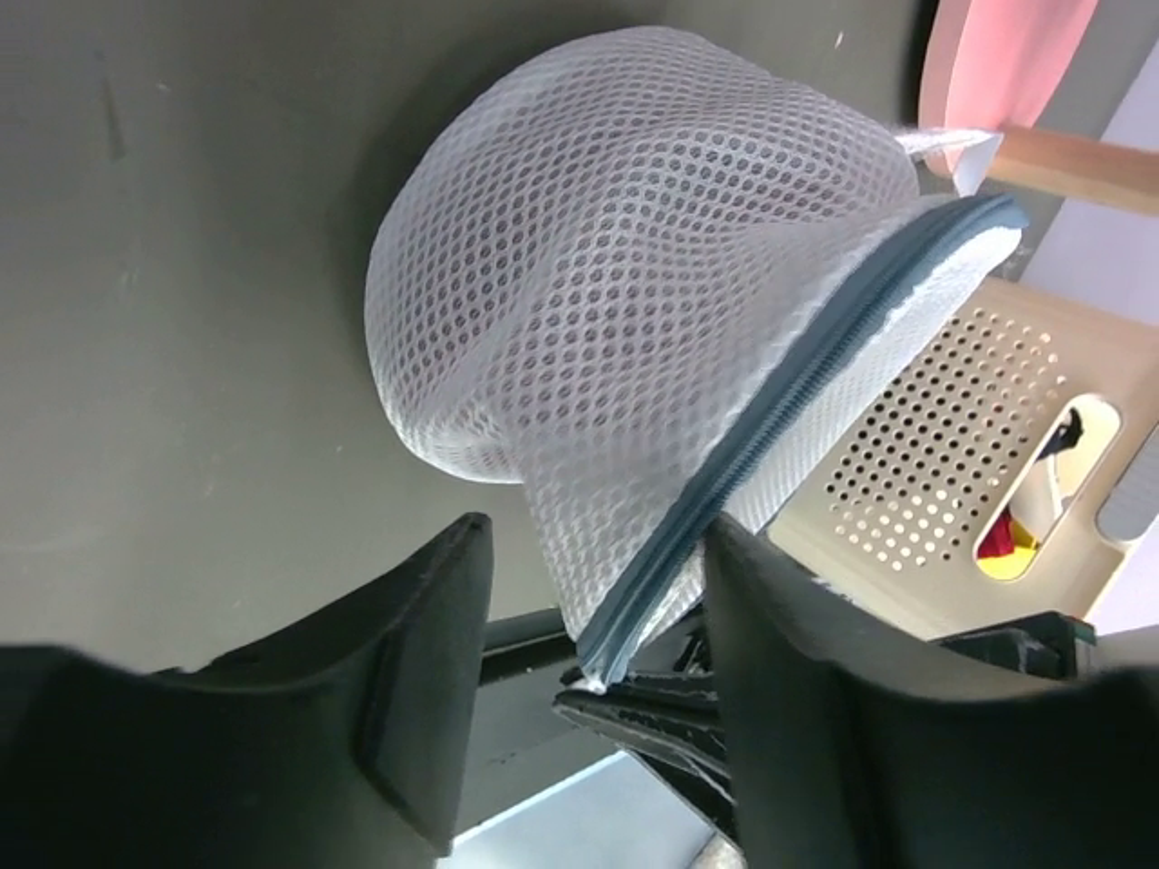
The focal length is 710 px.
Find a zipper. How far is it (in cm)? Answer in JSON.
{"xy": [902, 261], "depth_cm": 12.0}
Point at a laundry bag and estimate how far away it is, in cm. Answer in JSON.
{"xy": [658, 267], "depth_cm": 15.1}
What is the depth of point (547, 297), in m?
0.153
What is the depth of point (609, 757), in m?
0.524
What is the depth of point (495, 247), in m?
0.166
